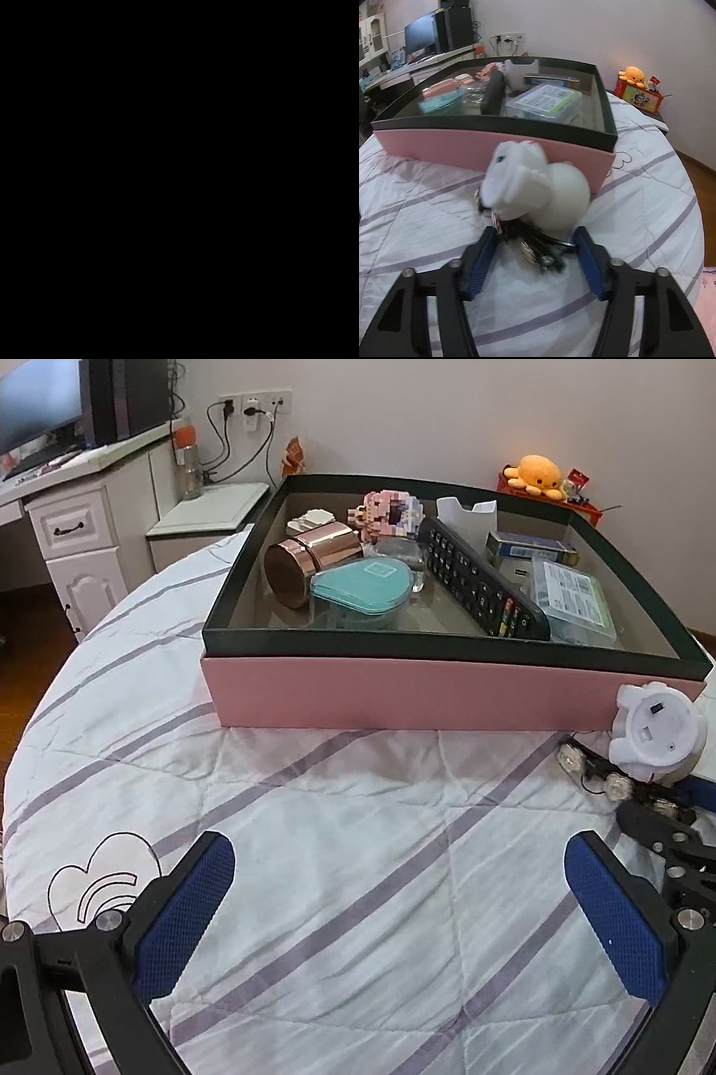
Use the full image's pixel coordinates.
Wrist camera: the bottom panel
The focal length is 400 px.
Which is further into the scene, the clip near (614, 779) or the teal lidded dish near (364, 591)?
teal lidded dish
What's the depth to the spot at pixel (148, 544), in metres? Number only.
1.011
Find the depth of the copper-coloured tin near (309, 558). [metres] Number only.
0.231
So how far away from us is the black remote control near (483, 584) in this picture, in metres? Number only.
0.233
